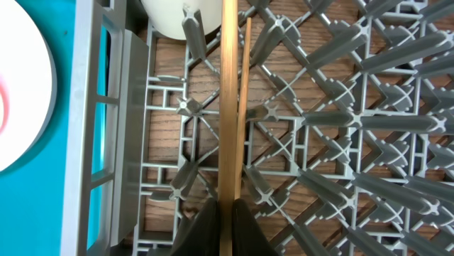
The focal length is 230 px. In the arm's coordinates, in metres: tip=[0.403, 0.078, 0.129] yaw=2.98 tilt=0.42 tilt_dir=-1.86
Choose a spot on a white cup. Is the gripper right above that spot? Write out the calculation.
White cup: at (169, 11)
Where the gripper would land: (218, 161)
Gap right in the picture ≈ -0.036 m
Gap up in the picture ≈ 0.114 m
Picture right, in the arm's axes = (cos(yaw), sin(yaw)) = (cos(2.98), sin(2.98)) = (-0.987, 0.161)
Picture up, in the arm's axes = (-sin(yaw), cos(yaw)) = (-0.161, -0.987)
Move = gap right * picture right + gap up * picture up = -0.036 * (-0.987, 0.161) + 0.114 * (-0.161, -0.987) = (0.017, -0.118) m
Target = tip + move = (0.403, 0.078) + (0.017, -0.118) = (0.420, -0.040) m
Distance to move = sqrt(0.017^2 + (-0.118)^2) = 0.119 m
Lined up (within 0.02 m)? 0.119 >= 0.02, so no
